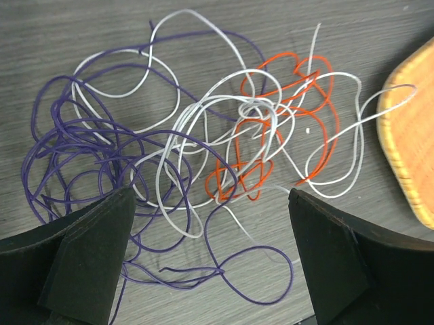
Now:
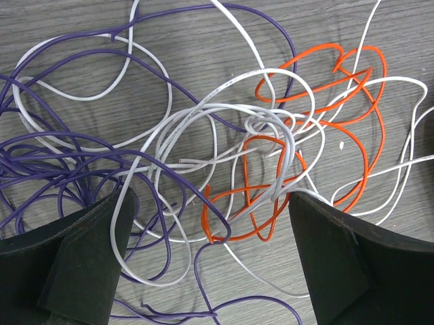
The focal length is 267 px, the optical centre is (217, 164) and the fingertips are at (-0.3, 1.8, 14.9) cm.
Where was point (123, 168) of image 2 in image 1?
[143, 155]
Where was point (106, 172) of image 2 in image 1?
[130, 159]
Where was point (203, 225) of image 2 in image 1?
[206, 192]
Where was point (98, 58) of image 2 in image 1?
[127, 67]
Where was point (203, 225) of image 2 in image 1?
[207, 192]
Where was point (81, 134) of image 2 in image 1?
[115, 122]
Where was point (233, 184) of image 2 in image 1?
[227, 162]
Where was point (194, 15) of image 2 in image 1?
[193, 38]
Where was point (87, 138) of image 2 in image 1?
[119, 126]
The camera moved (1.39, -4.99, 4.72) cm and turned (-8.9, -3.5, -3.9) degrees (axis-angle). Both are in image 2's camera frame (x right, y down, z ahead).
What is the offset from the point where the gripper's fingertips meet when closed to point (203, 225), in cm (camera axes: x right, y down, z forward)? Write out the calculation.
Match in image 1: (206, 192)
Lens distortion: small
Without the rotation = (206, 192) rotated by (8.9, 3.5, 3.9) degrees = (222, 150)
Disparity in y = 150 − 225 = -75 px
Pixels from centre = 150 − 164 = -14 px
Depth = (focal length × move down − pixels from centre × move ahead) ÷ disparity = (267 × (-4.99) − (-14) × 4.72) ÷ (-75) = (-1332.33 − (-66.08)) ÷ (-75) = -1266.25 ÷ (-75) = 16.9 cm
Right of the camera = (x − centre x) × depth ÷ focal length = (203 − 217) × 16.9 ÷ 267 = -0.9 cm
Down from the camera = (y − centre y) × depth ÷ focal length = (225 − 164) × 16.9 ÷ 267 = 3.9 cm
From the fingertips = (right, down, depth) − fingertips = (-0.9, 3.9, 16.9) − (-0.3, 1.8, 14.9) = (-0.6, 2.1, 2.0) cm
Between the fingers? no
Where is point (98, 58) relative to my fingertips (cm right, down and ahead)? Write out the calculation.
Match in image 1: (127, 67)
Lens distortion: small
Without the rotation = (127, 67) rotated by (8.9, 3.5, 3.9) degrees = (147, 13)
Disparity in x = 147 − 98 = 49 px
Pixels from centre = 147 − 217 = -70 px
Depth = (focal length × move right − pixels from centre × move ahead) ÷ disparity = (267 × 1.39 − (-70) × 4.72) ÷ 49 = (371.13 − (-330.4)) ÷ 49 = 701.53 ÷ 49 = 14.3 cm
Right of the camera = (x − centre x) × depth ÷ focal length = (98 − 217) × 14.3 ÷ 267 = -6.4 cm
Down from the camera = (y − centre y) × depth ÷ focal length = (58 − 164) × 14.3 ÷ 267 = -5.7 cm
From the fingertips = (right, down, depth) − fingertips = (-6.4, -5.7, 14.3) − (-0.3, 1.8, 14.9) = (-6.1, -7.5, -0.6) cm
Between the fingers? no
